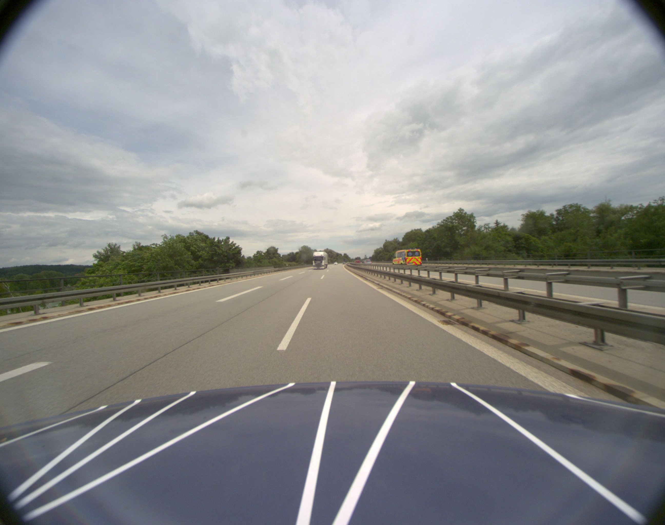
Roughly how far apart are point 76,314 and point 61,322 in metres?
1.10

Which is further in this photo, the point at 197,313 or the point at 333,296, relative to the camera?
the point at 333,296

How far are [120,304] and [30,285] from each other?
2527 mm

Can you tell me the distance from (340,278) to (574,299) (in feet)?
54.8

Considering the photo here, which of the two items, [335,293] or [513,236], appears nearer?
[335,293]

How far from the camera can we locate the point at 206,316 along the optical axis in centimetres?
748

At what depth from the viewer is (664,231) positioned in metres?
39.9

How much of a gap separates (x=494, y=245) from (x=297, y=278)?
43.6m

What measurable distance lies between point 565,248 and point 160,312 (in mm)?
68392

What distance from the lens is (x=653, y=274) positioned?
496 inches

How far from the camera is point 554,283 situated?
522cm

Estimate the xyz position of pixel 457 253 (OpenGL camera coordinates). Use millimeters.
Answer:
(33017, 3193, -62248)

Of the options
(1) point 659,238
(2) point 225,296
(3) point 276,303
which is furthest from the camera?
(1) point 659,238

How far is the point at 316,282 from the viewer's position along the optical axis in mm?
18760

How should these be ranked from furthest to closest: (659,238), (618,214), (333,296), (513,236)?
(618,214), (513,236), (659,238), (333,296)

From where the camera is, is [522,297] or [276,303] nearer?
[522,297]

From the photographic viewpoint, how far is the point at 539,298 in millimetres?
6346

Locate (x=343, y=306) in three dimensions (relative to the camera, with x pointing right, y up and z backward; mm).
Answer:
(348, -1538, -8590)

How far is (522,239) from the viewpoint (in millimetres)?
56425

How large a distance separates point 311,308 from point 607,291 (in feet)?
23.7

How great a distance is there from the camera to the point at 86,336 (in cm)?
572

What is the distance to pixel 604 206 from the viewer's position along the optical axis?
229 feet

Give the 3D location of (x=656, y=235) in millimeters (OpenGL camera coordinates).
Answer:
(57768, 5314, -41812)
